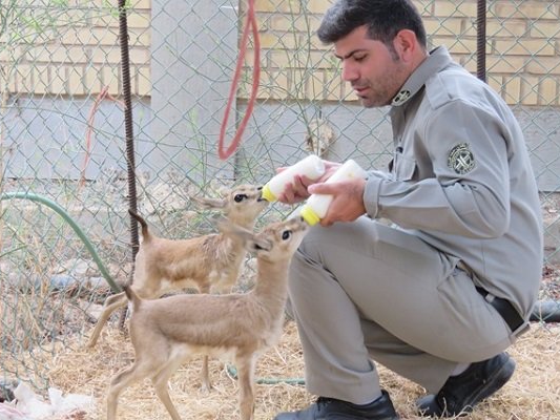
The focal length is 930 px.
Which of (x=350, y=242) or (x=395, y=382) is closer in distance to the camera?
(x=350, y=242)

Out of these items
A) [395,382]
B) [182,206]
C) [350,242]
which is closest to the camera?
[350,242]

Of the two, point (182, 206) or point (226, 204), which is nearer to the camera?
point (226, 204)

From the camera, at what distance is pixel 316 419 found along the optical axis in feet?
12.6

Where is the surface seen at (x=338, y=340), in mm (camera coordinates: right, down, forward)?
(232, 515, 3665)

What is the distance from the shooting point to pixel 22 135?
6.70 meters

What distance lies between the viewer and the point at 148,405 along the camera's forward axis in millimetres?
4228

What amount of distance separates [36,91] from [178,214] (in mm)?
1825

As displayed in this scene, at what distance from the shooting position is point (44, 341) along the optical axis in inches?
195

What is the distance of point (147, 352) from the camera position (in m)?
3.74

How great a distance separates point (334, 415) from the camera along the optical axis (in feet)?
12.4

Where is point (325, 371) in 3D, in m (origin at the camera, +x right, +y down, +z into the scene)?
(0.18, 0.64, 3.72)

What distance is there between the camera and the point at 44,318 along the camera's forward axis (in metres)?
5.06

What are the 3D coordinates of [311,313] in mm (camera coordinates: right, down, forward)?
(124, 409, 3677)

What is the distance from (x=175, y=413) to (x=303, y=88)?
9.45ft

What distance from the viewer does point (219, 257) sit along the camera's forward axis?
466 centimetres

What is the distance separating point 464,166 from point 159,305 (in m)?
1.38

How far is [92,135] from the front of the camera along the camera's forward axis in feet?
21.8

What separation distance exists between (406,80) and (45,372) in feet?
7.37

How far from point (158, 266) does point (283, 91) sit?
2.02 meters

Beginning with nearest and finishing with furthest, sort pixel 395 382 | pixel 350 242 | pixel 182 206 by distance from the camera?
pixel 350 242
pixel 395 382
pixel 182 206

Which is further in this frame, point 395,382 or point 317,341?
point 395,382

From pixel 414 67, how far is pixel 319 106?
223 centimetres
